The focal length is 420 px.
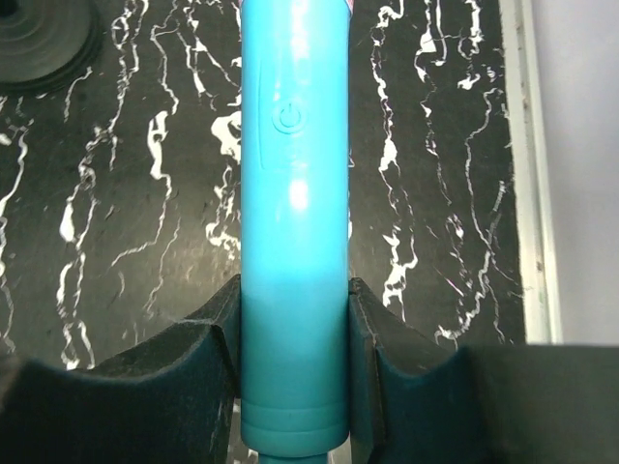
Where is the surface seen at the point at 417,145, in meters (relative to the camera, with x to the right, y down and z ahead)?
(0.089, -0.071, 0.343)

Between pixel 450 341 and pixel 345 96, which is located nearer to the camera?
pixel 345 96

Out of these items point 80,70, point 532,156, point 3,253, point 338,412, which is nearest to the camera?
point 338,412

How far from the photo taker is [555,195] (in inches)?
15.04

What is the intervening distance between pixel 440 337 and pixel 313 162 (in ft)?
0.812

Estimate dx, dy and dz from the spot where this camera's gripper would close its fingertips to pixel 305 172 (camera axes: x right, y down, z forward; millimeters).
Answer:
(3, -35, -34)

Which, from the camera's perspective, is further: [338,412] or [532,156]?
[532,156]

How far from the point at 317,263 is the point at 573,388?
0.085 meters

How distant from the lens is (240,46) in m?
0.336

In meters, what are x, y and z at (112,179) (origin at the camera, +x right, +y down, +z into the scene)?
(-0.142, -0.038, 0.305)

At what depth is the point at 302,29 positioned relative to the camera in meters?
0.116

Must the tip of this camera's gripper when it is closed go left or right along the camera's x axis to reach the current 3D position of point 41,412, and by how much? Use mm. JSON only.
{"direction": "left", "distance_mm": 20}

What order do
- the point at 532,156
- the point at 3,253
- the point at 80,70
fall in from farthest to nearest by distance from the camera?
the point at 532,156 → the point at 80,70 → the point at 3,253

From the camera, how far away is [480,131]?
0.353m

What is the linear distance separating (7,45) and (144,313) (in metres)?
0.208

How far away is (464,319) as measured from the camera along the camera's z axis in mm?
324

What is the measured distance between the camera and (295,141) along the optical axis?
0.115 meters

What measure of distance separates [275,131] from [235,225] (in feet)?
0.664

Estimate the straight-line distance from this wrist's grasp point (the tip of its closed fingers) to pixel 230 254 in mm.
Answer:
167

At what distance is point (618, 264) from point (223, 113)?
32.7 centimetres

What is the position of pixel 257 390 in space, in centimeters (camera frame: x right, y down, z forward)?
(-1.4, 4.3, 11.3)

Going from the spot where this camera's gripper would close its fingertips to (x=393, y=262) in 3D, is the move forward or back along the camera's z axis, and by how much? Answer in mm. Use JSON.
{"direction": "forward", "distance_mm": 174}

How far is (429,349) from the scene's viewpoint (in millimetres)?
82

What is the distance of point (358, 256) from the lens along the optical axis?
320 mm

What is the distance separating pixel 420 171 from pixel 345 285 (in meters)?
0.240

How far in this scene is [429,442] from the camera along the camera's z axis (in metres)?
0.051

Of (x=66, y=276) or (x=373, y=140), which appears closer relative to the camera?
(x=66, y=276)
